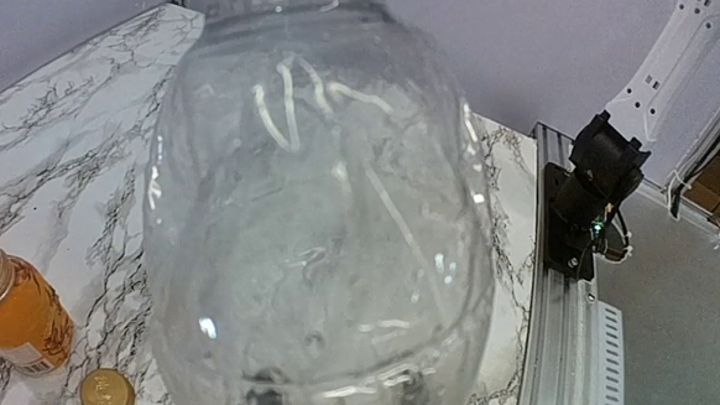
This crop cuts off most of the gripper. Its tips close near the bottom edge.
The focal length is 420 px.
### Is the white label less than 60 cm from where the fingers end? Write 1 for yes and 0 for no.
1

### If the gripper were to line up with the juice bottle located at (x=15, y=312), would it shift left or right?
left

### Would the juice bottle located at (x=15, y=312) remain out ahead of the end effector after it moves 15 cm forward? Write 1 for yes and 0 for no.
0

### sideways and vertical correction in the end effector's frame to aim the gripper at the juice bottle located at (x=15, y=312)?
19.5 cm left; 6.8 cm down

